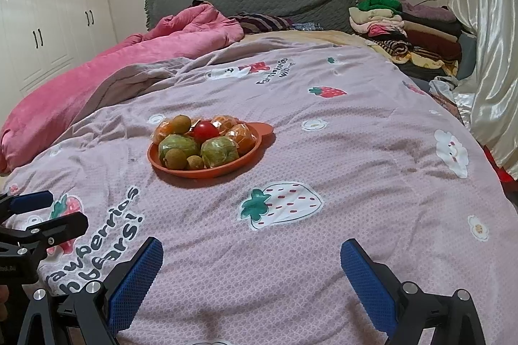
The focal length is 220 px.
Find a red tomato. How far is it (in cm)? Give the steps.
Location: (205, 131)
Endpoints: (191, 134), (215, 126)
Apparent span = sqrt((215 - 191)**2 + (134 - 126)**2) = 25 px
Real span ~ 3.2 cm
Distance = focal length * real span / apparent span = 220 * 3.2 / 25 = 28.2 cm
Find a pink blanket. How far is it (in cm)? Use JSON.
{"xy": [91, 86], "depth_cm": 42.4}
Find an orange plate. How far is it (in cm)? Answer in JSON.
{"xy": [234, 167], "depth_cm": 23.8}
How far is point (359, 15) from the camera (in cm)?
126.0
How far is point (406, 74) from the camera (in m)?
1.119
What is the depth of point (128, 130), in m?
0.345
